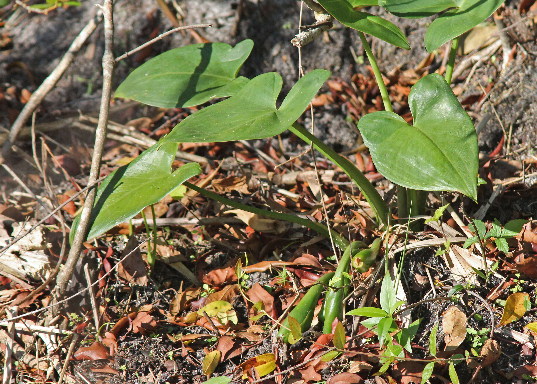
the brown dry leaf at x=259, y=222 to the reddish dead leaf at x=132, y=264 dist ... 14 centimetres
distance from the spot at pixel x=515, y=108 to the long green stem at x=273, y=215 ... 33 centimetres
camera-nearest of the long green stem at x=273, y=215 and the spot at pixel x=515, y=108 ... The long green stem at x=273, y=215
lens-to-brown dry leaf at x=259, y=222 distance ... 54 centimetres
